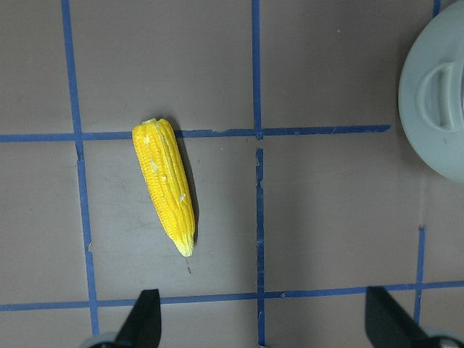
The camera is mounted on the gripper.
### Measure how far the corn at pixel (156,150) is from the gripper's fingertips.
27.7 centimetres

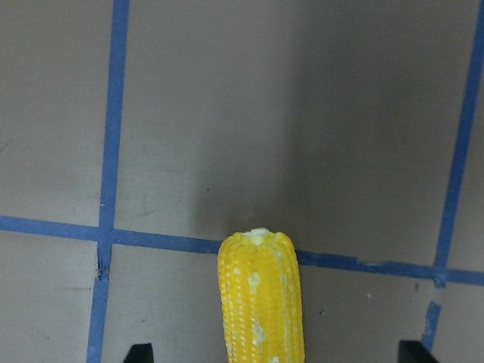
### Measure how far the corn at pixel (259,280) is from the gripper's fingertips.
7.4 centimetres

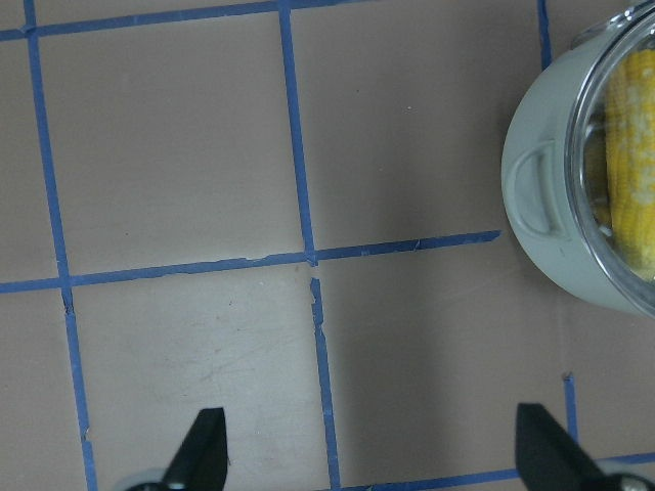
### Measure how far the lid is from the gripper's fingertips.
34.1 centimetres

